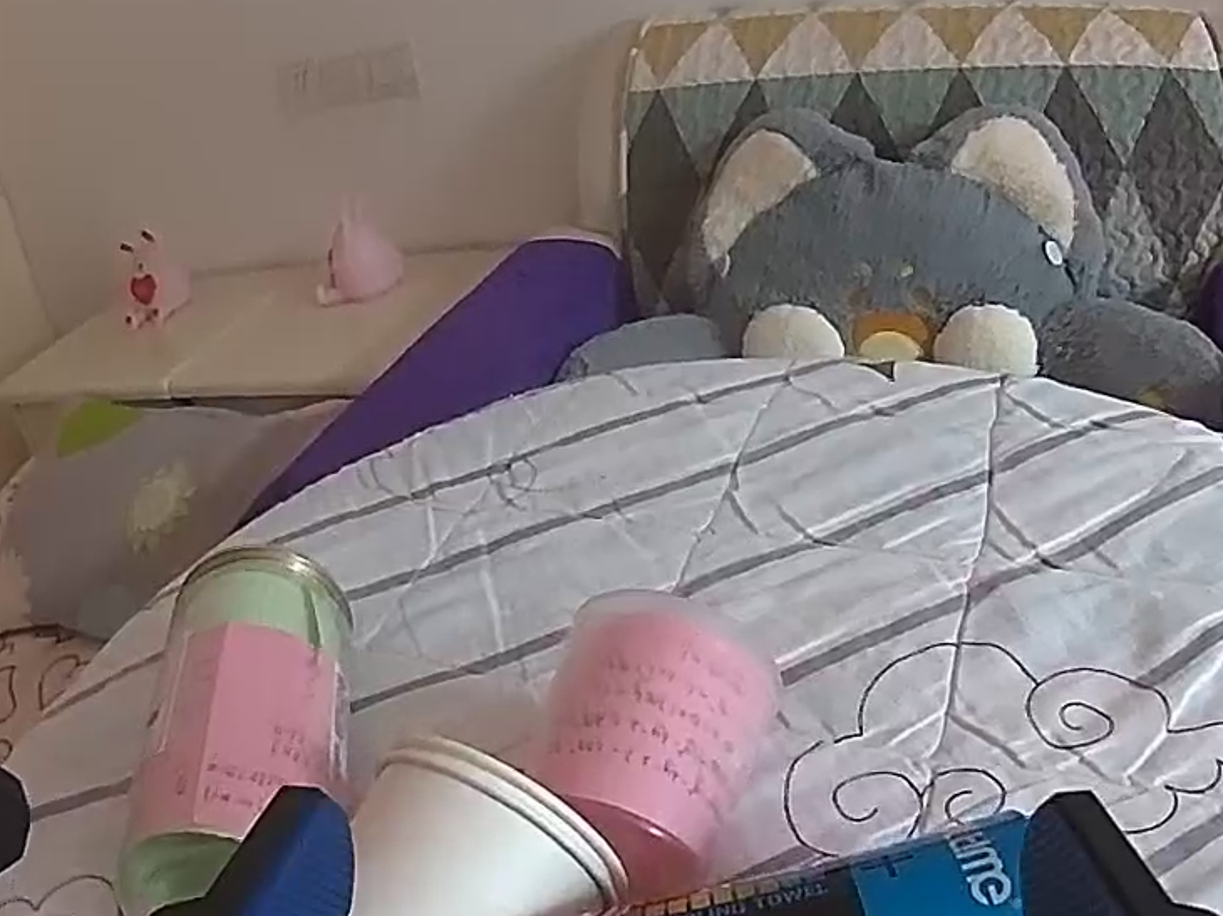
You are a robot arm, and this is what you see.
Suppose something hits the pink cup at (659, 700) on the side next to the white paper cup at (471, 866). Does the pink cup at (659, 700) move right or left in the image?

right

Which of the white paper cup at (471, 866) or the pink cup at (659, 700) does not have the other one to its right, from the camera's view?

the pink cup

